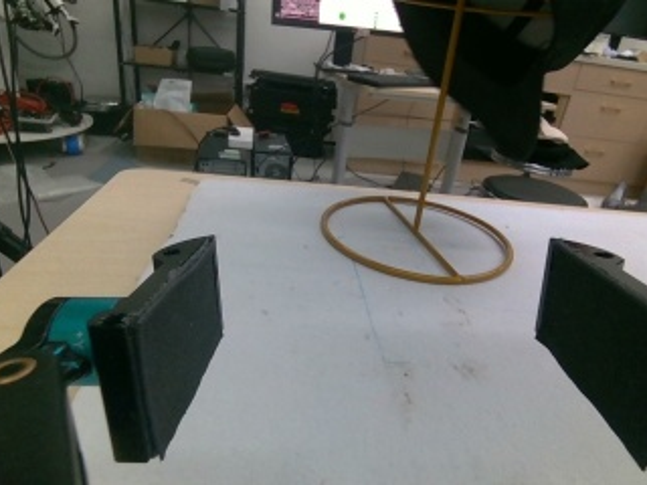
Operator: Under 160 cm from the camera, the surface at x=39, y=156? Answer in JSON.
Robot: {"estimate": false}
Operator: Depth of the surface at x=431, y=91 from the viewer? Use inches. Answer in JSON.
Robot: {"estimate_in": 59}
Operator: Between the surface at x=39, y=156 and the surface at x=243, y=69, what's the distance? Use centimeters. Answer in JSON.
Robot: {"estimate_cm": 136}
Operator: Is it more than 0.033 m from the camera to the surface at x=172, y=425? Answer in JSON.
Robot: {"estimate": true}
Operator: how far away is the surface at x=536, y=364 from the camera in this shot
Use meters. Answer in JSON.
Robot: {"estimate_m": 0.23}
